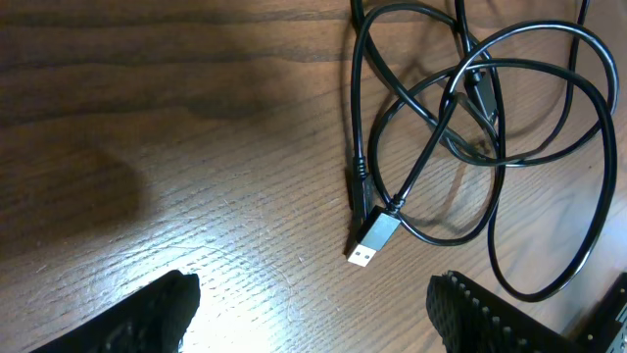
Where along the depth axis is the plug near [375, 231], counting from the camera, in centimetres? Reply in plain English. The camera sees the plug near [375, 231] at a depth of 16.5 centimetres.
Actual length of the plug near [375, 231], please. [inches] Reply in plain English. Measured end to end, the plug near [375, 231] is approximately 1.3 inches.
